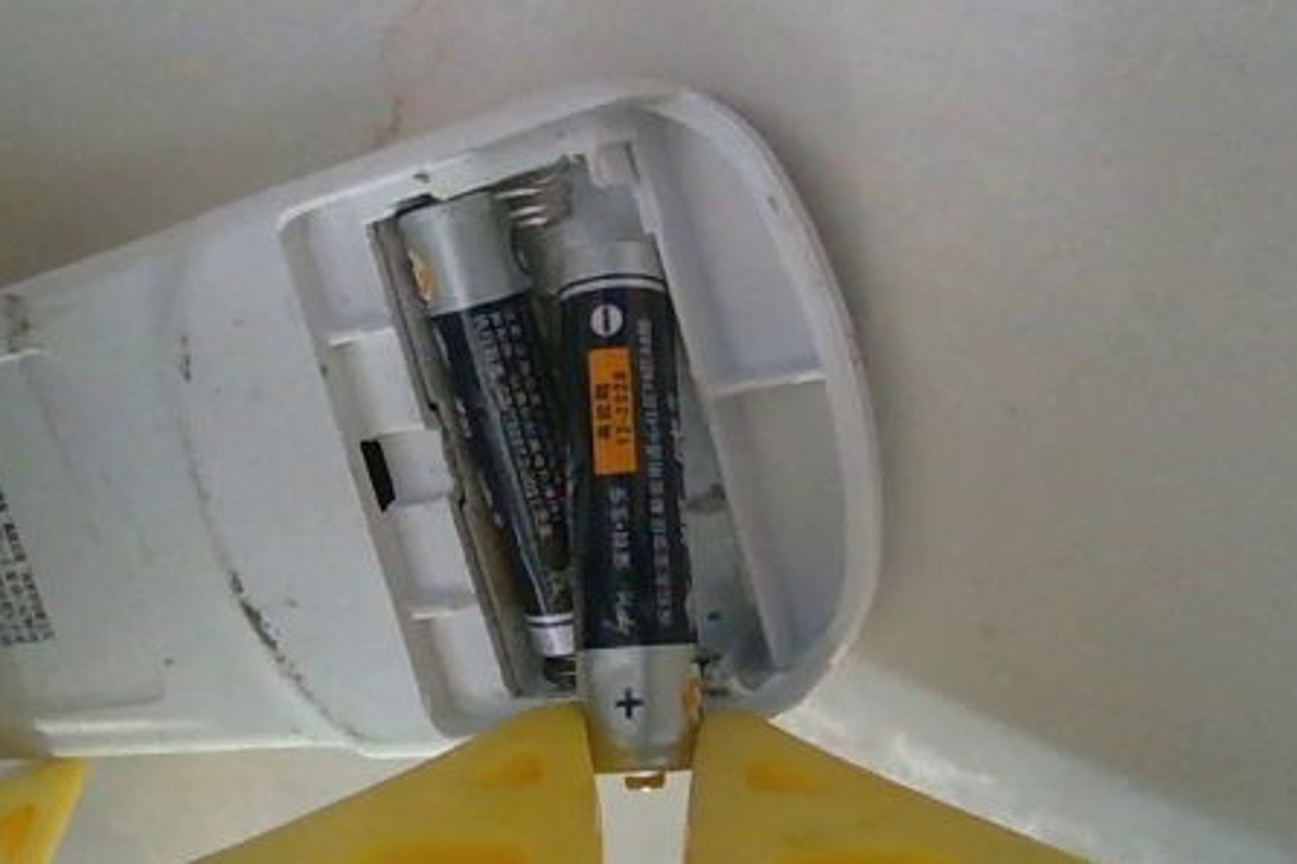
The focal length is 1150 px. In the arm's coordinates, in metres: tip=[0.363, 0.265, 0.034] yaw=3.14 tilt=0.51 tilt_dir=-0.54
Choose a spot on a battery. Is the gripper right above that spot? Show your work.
Battery: at (635, 664)
Where the gripper would land: (703, 707)
Offset right in the picture ≈ 0.000 m
Offset up in the picture ≈ 0.010 m
Picture right, in the arm's axes = (cos(yaw), sin(yaw)) = (cos(3.14), sin(3.14)) = (-1.000, 0.002)
Picture up, in the arm's axes = (-sin(yaw), cos(yaw)) = (-0.002, -1.000)
Move = offset right · picture right + offset up · picture up = 0.000 · (-1.000, 0.002) + 0.010 · (-0.002, -1.000) = (0.000, -0.010) m
Goal = tip + move = (0.363, 0.265) + (0.000, -0.010) = (0.363, 0.255) m
Length of the move = √(0.000² + (-0.010)²) = 0.010 m
Lined up (within 0.02 m)? 0.010 < 0.02, so yes
